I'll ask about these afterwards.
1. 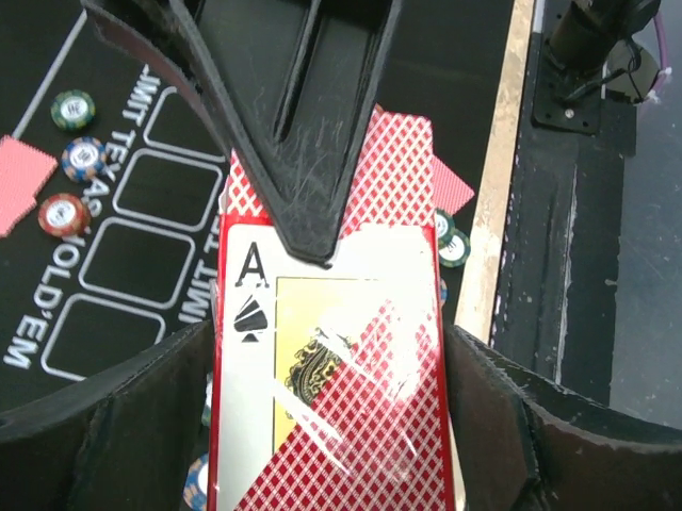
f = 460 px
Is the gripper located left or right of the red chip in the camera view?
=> right
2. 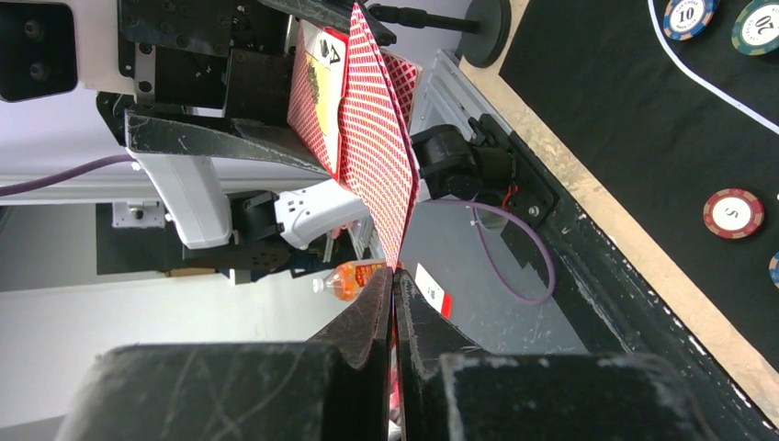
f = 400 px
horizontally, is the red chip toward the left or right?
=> right
